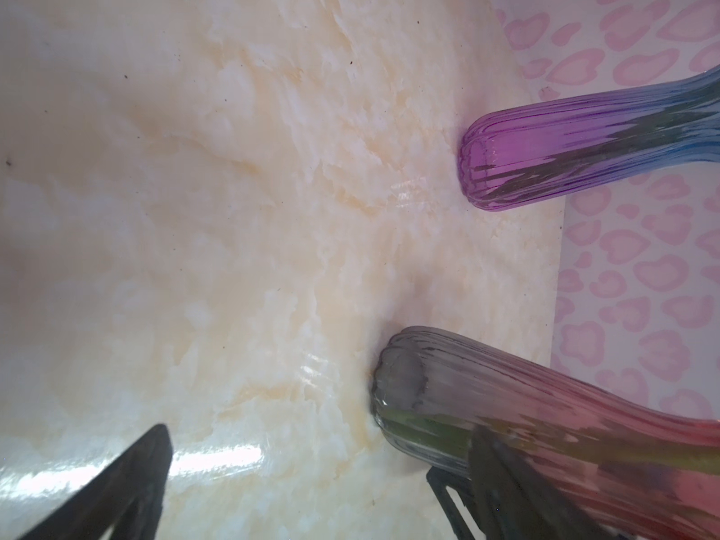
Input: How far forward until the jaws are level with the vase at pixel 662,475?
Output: around 3.4 centimetres
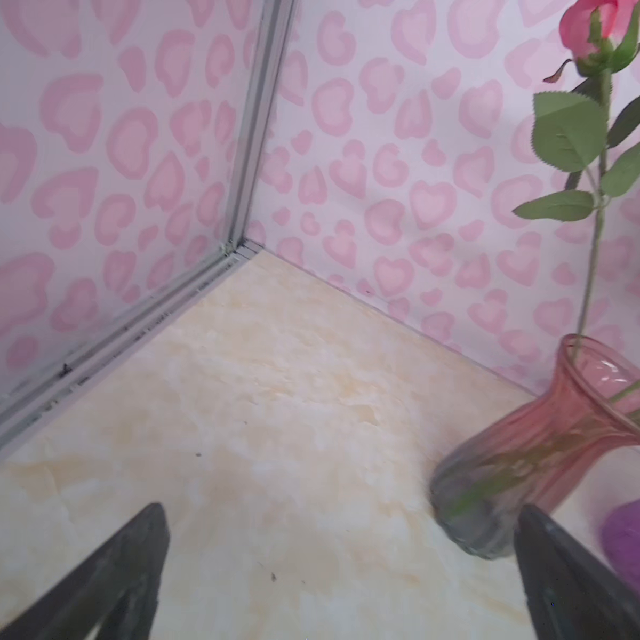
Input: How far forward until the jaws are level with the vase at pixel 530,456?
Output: around 16.0 centimetres
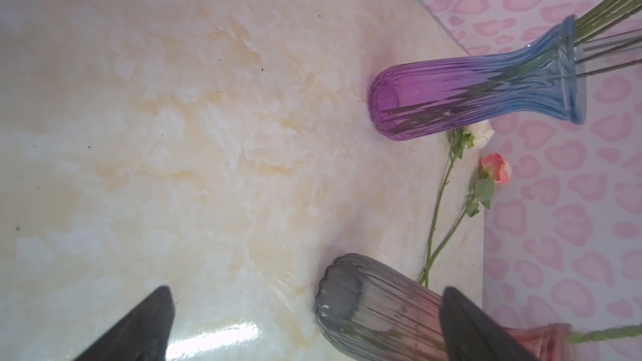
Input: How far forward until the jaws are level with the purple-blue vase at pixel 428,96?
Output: around 27.8 centimetres
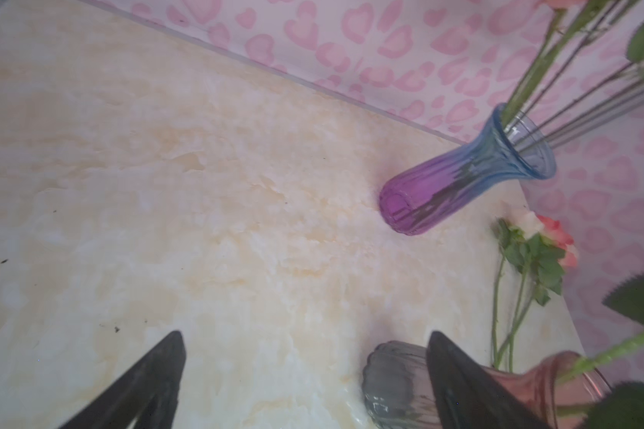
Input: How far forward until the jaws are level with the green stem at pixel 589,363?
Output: around 5.5 centimetres
